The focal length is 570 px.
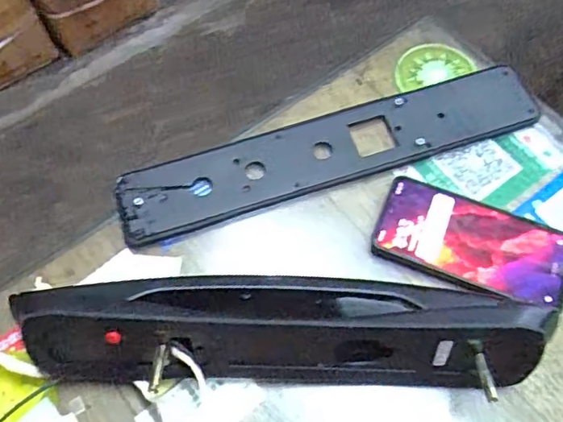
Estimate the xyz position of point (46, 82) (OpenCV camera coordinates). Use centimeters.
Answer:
(-73.4, -40.2, 177.0)

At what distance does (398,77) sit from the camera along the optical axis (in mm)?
607

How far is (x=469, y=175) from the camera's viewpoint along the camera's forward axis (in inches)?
21.76

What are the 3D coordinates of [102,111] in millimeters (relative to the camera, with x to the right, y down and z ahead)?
(-528, -295, 1676)

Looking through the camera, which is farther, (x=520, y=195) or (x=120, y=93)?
(x=120, y=93)

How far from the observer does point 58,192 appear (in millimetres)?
1596

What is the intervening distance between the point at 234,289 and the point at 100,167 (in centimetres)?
129.7

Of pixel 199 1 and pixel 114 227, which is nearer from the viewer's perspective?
pixel 114 227

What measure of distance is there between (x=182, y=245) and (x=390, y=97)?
25.8 cm

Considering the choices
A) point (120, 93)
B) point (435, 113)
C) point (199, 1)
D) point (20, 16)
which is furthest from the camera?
point (199, 1)

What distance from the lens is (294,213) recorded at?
20.62 inches

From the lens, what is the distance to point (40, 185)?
1584 millimetres

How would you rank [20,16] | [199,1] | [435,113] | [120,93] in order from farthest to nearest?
[199,1] > [120,93] > [20,16] > [435,113]

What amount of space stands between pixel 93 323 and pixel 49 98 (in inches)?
58.34

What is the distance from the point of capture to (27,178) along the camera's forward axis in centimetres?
158.9

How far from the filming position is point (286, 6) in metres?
1.979

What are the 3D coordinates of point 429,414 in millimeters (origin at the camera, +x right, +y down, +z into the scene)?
(116, 160, 446)

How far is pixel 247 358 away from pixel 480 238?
229mm

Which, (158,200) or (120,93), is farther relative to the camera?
(120,93)

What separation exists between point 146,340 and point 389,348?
0.176 metres

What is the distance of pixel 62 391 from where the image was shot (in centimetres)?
44.4

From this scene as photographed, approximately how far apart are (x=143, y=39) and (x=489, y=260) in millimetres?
1604

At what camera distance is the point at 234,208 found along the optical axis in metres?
0.521
